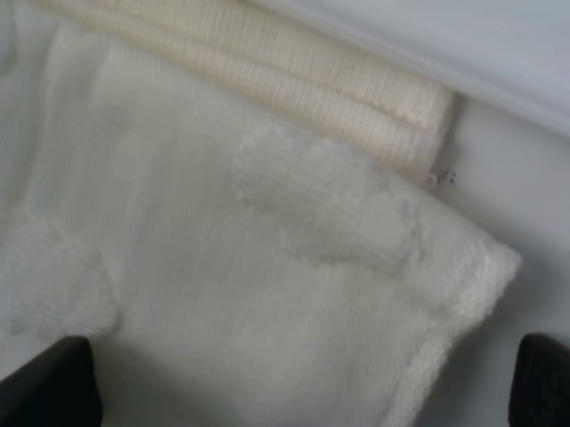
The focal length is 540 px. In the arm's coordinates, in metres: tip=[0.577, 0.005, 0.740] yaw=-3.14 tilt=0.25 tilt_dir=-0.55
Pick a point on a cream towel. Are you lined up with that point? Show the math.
Cream towel: at (250, 294)
Where the gripper would land: (298, 350)
Error right in the picture ≈ -0.010 m
Error up in the picture ≈ 0.013 m
Picture right, in the arm's axes = (cos(yaw), sin(yaw)) = (cos(-3.14), sin(-3.14)) = (-1.000, -0.002)
Picture up, in the arm's axes = (-sin(yaw), cos(yaw)) = (0.002, -1.000)
Move = error right × picture right + error up × picture up = -0.010 × (-1.000, -0.002) + 0.013 × (0.002, -1.000) = (0.010, -0.013) m
New position = tip + move = (0.577, 0.005) + (0.010, -0.013) = (0.587, -0.008) m
Length of the move = √(0.010² + (-0.013)²) = 0.016 m
Lined up (within 0.02 m)? 0.016 < 0.02, so yes
